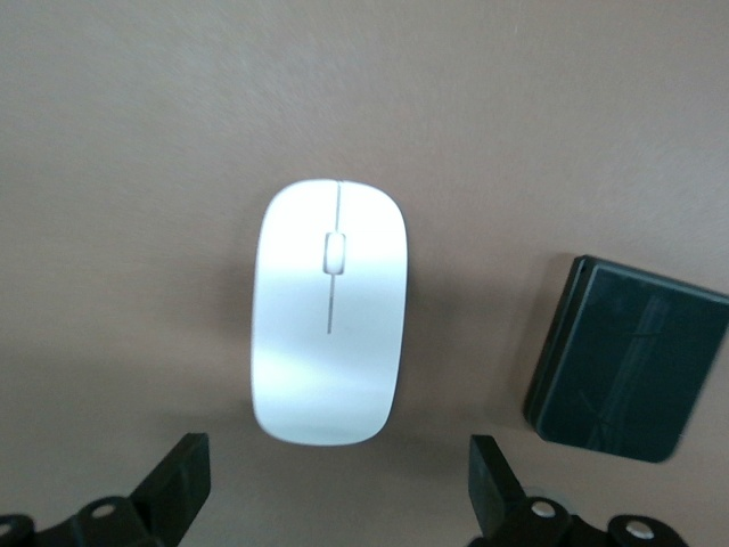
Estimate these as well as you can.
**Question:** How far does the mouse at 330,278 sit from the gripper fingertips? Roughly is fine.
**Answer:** 6cm in a straight line.

